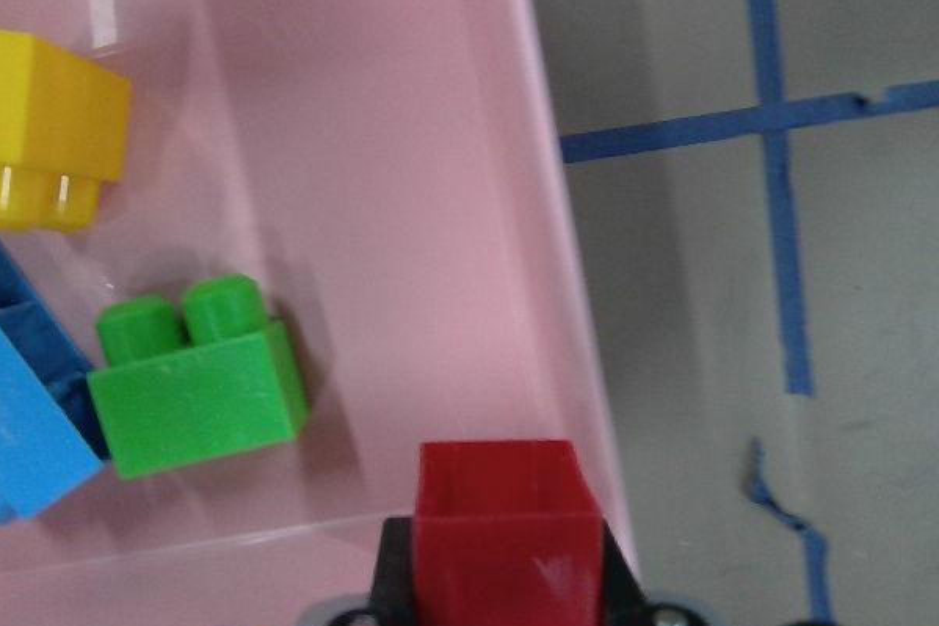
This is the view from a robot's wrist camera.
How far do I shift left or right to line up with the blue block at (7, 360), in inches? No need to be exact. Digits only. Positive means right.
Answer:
-6
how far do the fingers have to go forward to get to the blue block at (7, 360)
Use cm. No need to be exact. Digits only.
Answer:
9
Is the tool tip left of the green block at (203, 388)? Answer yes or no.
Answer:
No.
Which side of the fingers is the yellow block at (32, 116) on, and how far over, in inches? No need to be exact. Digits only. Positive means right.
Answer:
-5
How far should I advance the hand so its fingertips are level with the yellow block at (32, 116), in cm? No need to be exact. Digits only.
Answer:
7
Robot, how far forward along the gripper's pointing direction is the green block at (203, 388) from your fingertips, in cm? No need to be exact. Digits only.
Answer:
9
